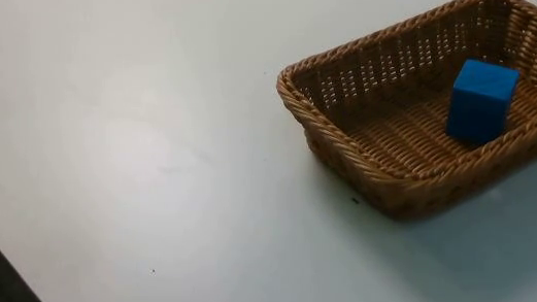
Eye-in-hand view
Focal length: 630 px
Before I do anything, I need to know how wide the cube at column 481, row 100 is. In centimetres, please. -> around 4.8 centimetres
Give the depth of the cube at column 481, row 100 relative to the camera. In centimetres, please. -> around 52.2 centimetres
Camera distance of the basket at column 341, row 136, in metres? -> around 0.481 metres
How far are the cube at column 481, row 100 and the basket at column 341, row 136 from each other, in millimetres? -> around 129 millimetres
